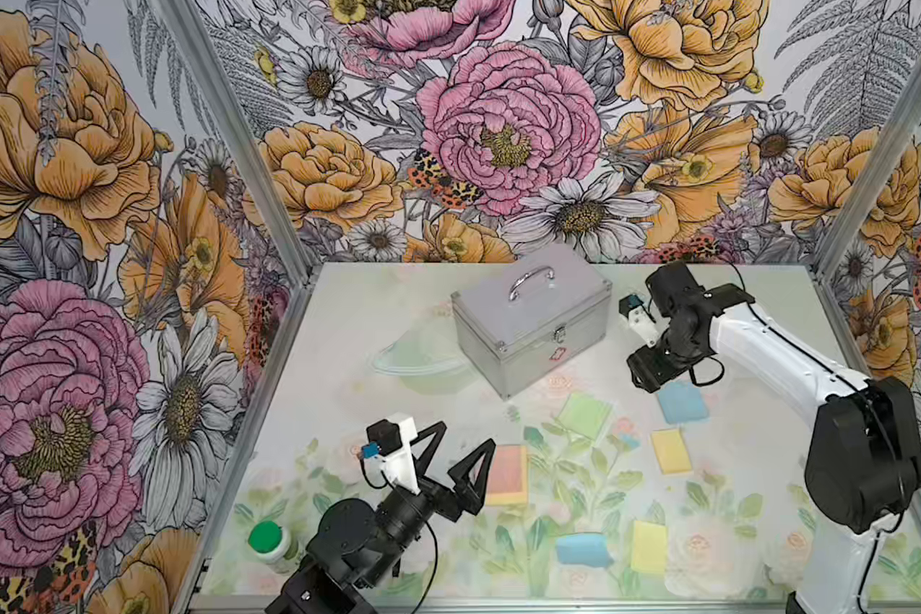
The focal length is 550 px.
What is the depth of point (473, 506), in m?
0.655
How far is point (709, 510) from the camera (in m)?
0.892
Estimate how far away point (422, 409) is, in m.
1.019
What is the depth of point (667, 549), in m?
0.853
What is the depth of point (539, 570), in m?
0.837
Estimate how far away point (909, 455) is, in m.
0.521
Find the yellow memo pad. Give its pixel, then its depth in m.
(649, 552), 0.851 m
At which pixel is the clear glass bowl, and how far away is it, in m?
(433, 359), 1.080 m
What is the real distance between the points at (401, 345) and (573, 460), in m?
0.421
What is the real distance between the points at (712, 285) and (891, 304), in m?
0.339
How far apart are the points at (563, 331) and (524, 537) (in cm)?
34.6
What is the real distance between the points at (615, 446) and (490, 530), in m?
0.260
